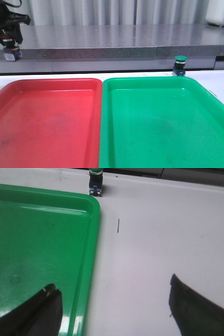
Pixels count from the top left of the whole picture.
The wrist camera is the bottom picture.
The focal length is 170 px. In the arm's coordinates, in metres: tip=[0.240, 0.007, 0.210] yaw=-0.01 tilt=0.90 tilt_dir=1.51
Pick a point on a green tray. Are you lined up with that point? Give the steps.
Green tray: pixel (35, 238)
Where the gripper would land, going straight down: (108, 328)
Error right in the image ~ -0.146 m
Error up in the image ~ 0.164 m
Image right, in the arm's axes = (cos(yaw), sin(yaw)) = (cos(-0.01), sin(-0.01)) = (1.000, -0.010)
Image up, in the arm's axes = (-sin(yaw), cos(yaw)) = (0.010, 1.000)
Move = error right * image right + error up * image up = -0.146 * (1.000, -0.010) + 0.164 * (0.010, 1.000) = (-0.144, 0.165) m
New position = tip + move = (0.240, 0.007) + (-0.144, 0.165) = (0.096, 0.172) m
Distance to move = sqrt((-0.144)**2 + 0.165**2) = 0.219 m
Lined up (within 0.02 m)? 0.219 >= 0.02, so no
